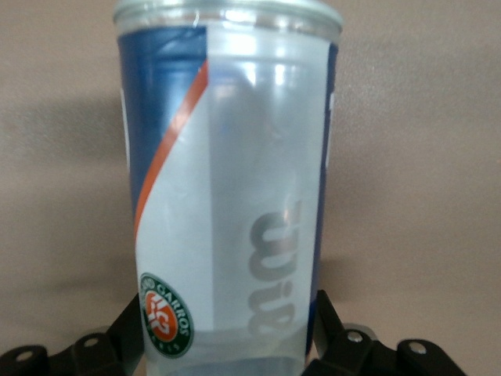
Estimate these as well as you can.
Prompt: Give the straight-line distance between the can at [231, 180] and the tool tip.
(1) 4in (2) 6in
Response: 1

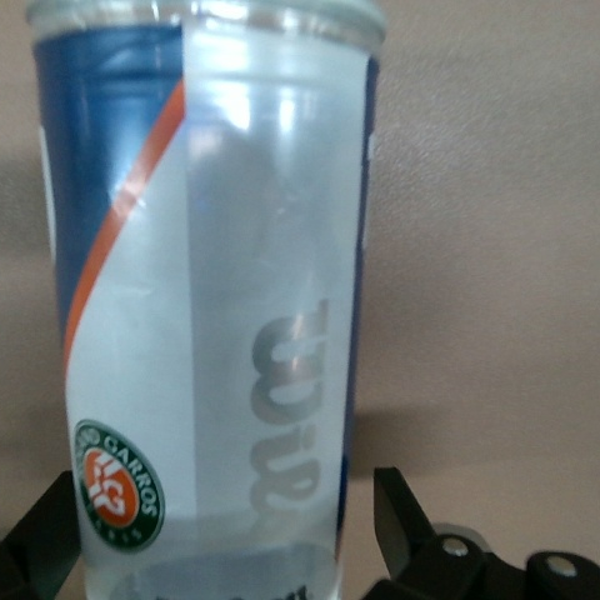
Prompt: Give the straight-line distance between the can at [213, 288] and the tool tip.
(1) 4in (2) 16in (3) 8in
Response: 1

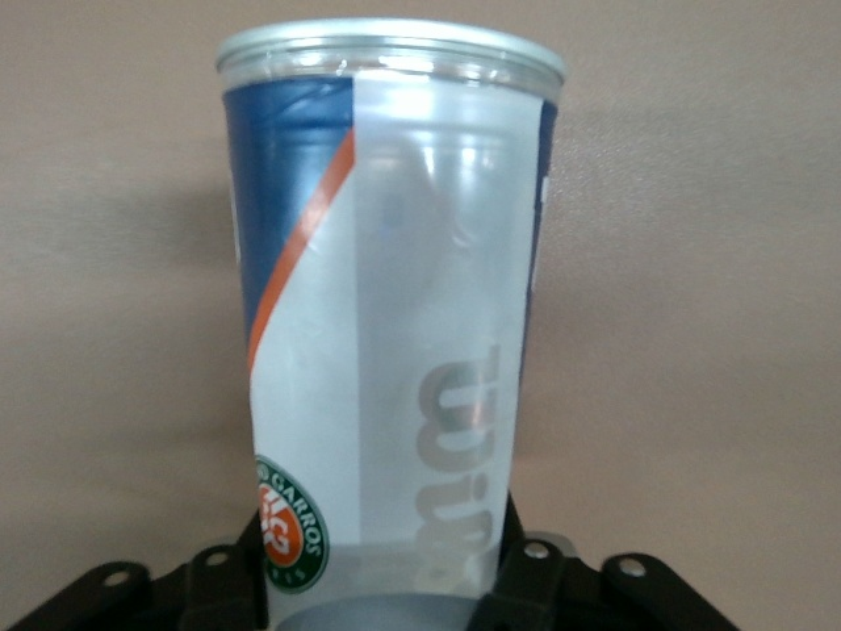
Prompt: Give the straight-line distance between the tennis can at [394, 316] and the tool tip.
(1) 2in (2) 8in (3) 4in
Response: 3

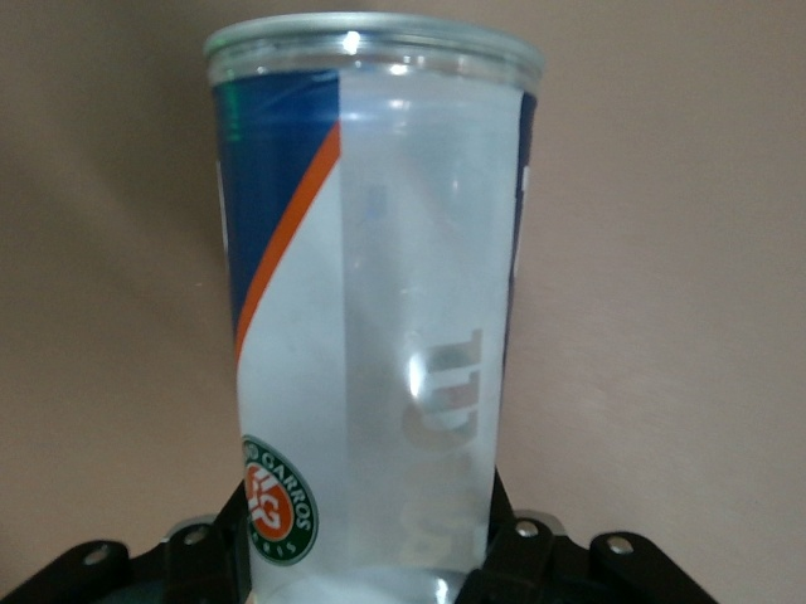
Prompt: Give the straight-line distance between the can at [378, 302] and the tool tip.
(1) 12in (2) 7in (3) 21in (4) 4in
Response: 4

